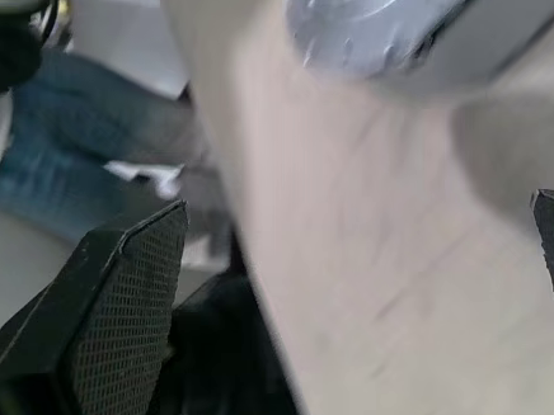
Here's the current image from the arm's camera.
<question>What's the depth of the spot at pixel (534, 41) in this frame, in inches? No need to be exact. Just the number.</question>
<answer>4</answer>
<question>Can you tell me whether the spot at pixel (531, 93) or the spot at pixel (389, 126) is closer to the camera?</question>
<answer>spot at pixel (531, 93)</answer>
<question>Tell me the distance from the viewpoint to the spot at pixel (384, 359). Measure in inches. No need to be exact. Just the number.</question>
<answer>6</answer>
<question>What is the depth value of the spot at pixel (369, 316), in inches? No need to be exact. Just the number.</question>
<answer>6</answer>
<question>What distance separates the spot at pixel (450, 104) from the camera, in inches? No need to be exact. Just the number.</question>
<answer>5</answer>
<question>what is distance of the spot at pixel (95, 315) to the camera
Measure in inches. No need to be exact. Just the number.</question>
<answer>3</answer>
